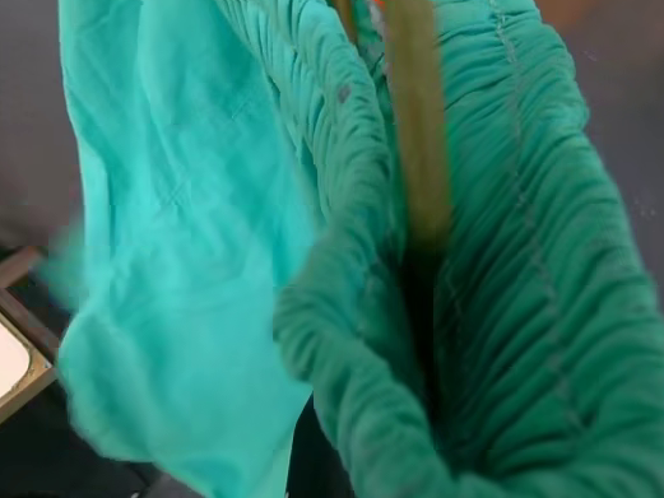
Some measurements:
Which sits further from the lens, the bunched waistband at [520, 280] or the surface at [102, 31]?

surface at [102, 31]

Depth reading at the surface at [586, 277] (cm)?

6.6

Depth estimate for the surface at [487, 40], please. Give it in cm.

8.5

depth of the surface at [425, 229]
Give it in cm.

7.1

